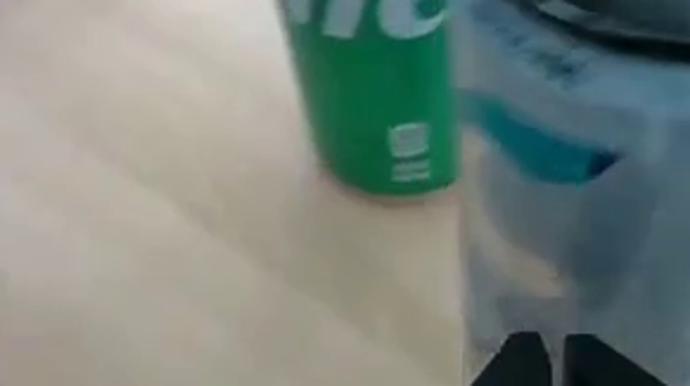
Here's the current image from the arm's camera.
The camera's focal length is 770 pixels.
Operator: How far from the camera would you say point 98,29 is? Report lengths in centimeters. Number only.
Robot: 35.7
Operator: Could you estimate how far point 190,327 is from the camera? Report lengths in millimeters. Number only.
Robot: 248
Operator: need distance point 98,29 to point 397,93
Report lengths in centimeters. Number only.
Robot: 18.0
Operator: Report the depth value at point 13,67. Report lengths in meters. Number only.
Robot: 0.345
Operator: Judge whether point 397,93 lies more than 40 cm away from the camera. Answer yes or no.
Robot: No
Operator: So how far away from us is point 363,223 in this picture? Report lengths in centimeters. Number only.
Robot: 26.5
